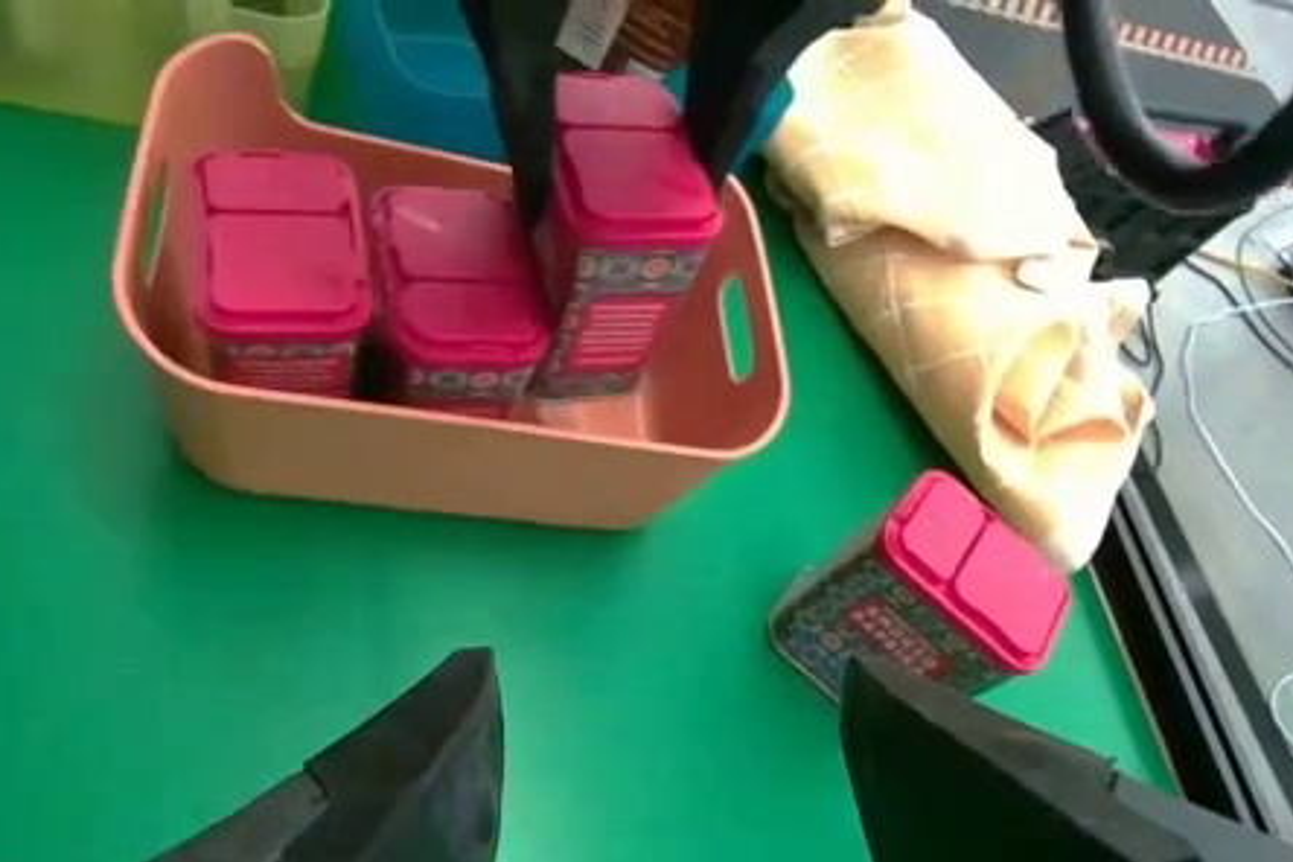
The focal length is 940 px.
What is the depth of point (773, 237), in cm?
47.6
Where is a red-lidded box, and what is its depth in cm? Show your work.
Position in the image: (942, 595)
Edge pixels: (852, 544), (990, 682)
Size in pixels = √((990 − 852)² + (682 − 544)²) = 195 px
Physical size ≈ 6.3 cm
Depth = focal length × physical size ÷ size in pixels = 940 × 6.3 ÷ 195 = 30.4 cm
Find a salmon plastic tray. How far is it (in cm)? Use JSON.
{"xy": [586, 464], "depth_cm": 30.3}
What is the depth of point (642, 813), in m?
0.31
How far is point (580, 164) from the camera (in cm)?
26.0
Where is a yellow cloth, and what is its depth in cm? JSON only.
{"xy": [947, 243], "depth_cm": 43.2}
